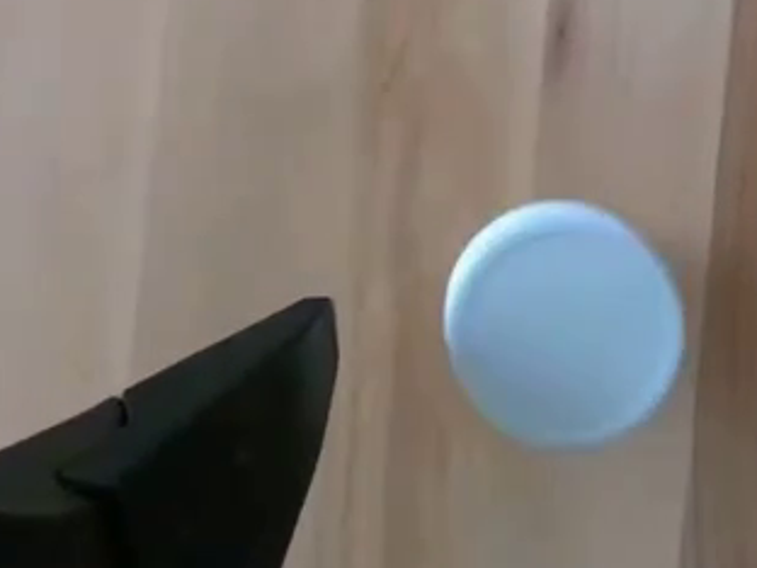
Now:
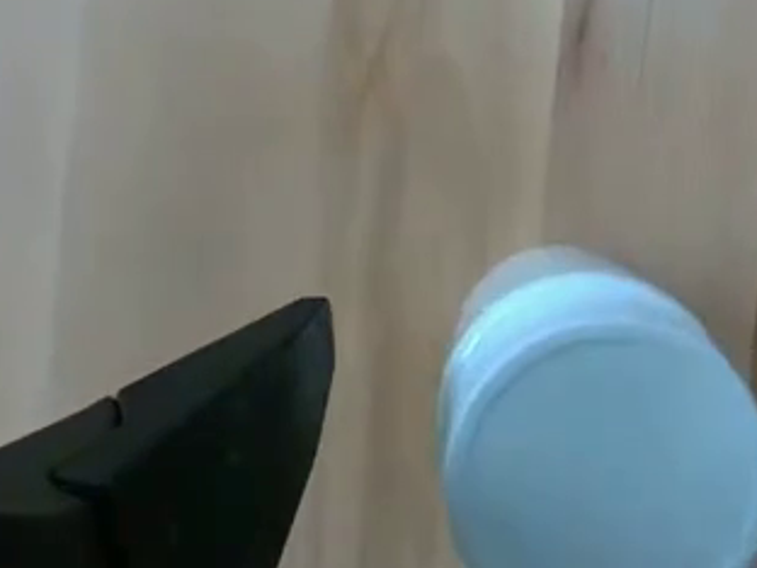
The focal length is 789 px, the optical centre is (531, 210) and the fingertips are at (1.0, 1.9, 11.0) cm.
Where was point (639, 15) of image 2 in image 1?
[610, 17]
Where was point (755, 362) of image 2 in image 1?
[707, 310]
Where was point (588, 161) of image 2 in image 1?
[569, 136]
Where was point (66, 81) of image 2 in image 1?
[151, 78]
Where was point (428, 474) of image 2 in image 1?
[442, 393]
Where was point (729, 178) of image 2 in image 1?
[683, 152]
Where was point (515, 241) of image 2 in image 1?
[510, 202]
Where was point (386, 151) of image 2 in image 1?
[406, 134]
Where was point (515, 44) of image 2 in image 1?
[508, 41]
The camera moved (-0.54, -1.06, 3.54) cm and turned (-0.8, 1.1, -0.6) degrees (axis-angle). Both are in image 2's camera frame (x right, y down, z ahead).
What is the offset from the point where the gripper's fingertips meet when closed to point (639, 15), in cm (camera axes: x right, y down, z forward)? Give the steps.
Same point in image 1: (610, 17)
Lens distortion: small
With the camera's turn undone = (610, 17) rotated by (0.8, -1.1, 0.6) degrees = (597, 6)
Parallax in x = 597 - 639 = -42 px
Pixels from centre = 597 - 531 = 66 px
Depth = (focal length * move right - pixels from centre * move ahead) / parallax = (789 * (-0.54) - 66 * 3.54) / (-42) = (-426.06 - 233.64) / (-42) = -659.7 / (-42) = 15.7 cm
Right of the camera = (x - centre x) * depth / focal length = (639 - 531) * 15.7 / 789 = 2.1 cm
Down from the camera = (y - centre y) * depth / focal length = (15 - 210) * 15.7 / 789 = -3.9 cm
Offset = (right, down, depth) - fingertips = (2.1, -3.9, 15.7) - (1.0, 1.9, 11.0) = (1.1, -5.8, 4.7) cm
Between the fingers? no
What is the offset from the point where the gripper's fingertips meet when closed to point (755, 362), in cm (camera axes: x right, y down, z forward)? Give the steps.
Same point in image 1: (707, 310)
Lens distortion: small
With the camera's turn undone = (707, 310) rotated by (0.8, -1.1, 0.6) degrees = (690, 300)
Parallax in x = 690 - 755 = -65 px
Pixels from centre = 690 - 531 = 159 px
Depth = (focal length * move right - pixels from centre * move ahead) / parallax = (789 * (-0.54) - 159 * 3.54) / (-65) = (-426.06 - 562.86) / (-65) = -988.92 / (-65) = 15.2 cm
Right of the camera = (x - centre x) * depth / focal length = (755 - 531) * 15.2 / 789 = 4.3 cm
Down from the camera = (y - centre y) * depth / focal length = (362 - 210) * 15.2 / 789 = 2.9 cm
Offset = (right, down, depth) - fingertips = (4.3, 2.9, 15.2) - (1.0, 1.9, 11.0) = (3.3, 1.0, 4.2) cm
Between the fingers? no
